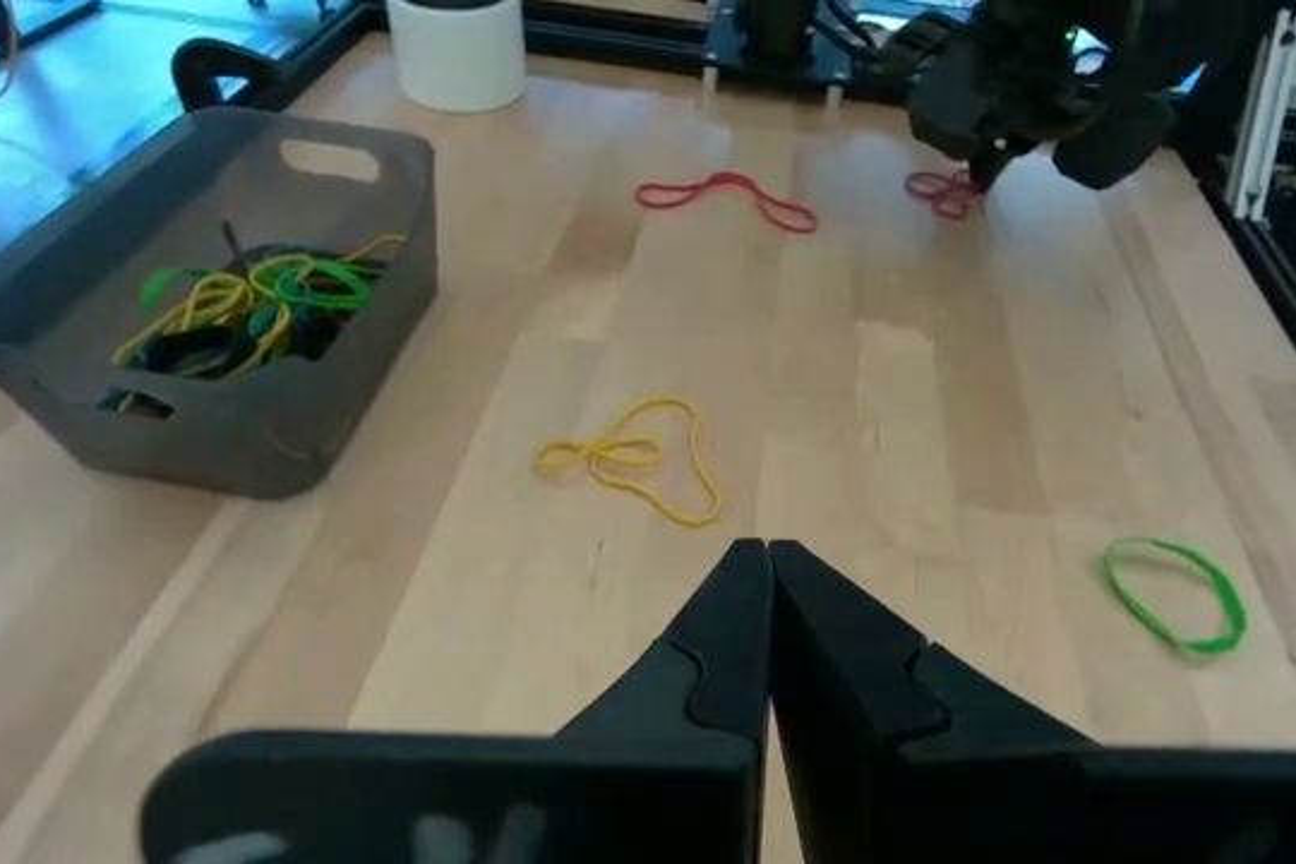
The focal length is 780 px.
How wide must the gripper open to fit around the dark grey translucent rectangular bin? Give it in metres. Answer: 0.219
